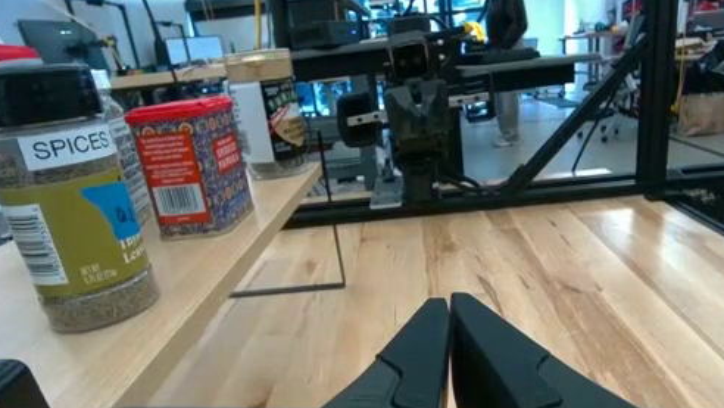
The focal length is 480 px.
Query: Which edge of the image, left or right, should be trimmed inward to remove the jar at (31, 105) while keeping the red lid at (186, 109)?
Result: left
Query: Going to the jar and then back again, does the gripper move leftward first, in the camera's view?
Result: yes
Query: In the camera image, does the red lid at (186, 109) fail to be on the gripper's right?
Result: yes
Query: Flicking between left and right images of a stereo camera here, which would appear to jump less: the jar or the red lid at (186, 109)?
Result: the red lid
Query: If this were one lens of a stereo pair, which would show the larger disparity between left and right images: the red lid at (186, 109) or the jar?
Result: the jar
